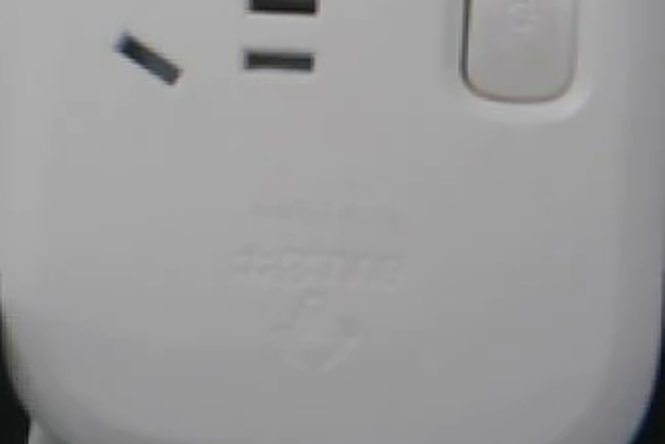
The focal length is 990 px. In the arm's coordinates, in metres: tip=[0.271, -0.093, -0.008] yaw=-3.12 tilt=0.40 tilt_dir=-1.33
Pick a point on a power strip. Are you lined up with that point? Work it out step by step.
Power strip: at (347, 69)
Going straight down, the gripper lands at: (336, 387)
Gap right in the picture ≈ 0.003 m
Gap up in the picture ≈ 0.037 m
Picture right, in the arm's axes = (cos(yaw), sin(yaw)) = (cos(-3.12), sin(-3.12)) = (-1.000, -0.022)
Picture up, in the arm's axes = (-sin(yaw), cos(yaw)) = (0.022, -1.000)
Move = gap right * picture right + gap up * picture up = 0.003 * (-1.000, -0.022) + 0.037 * (0.022, -1.000) = (-0.002, -0.037) m
New position = tip + move = (0.271, -0.093) + (-0.002, -0.037) = (0.269, -0.130) m
Length of the move = sqrt((-0.002)^2 + (-0.037)^2) = 0.037 m
Lined up (within 0.02 m)? 0.037 >= 0.02, so no
